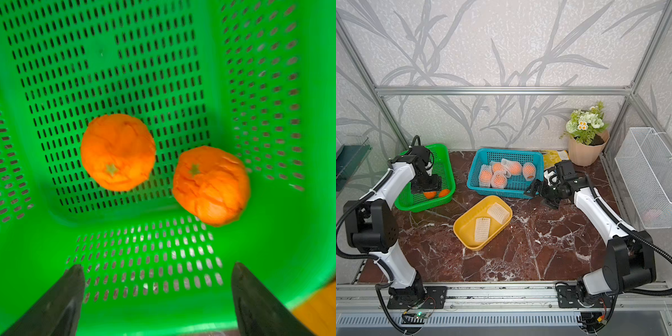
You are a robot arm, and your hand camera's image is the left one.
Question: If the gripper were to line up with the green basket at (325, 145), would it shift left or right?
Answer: right

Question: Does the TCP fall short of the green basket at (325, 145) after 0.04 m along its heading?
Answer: no

